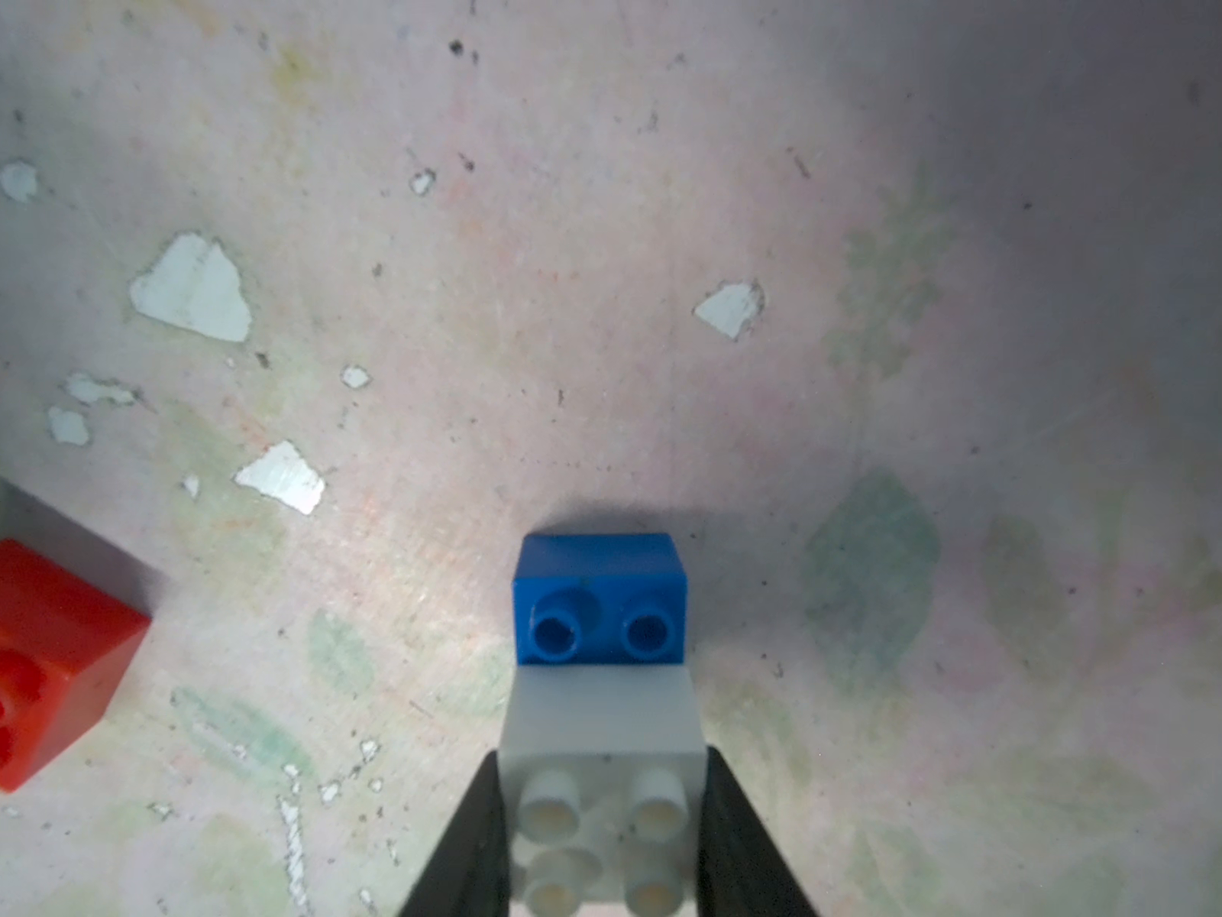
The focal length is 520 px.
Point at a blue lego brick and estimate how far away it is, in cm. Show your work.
Location: (600, 590)
Edges: (513, 599), (686, 598)
Size in the image = sqrt((686 - 513)**2 + (599 - 598)**2) = 173 px
True size ~ 3.1 cm
Distance from the camera = focal length * true size / size in the image = 520 * 3.1 / 173 = 9.3 cm
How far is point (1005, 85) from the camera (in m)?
0.093
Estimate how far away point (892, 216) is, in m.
0.098
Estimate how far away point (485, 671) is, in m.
0.120
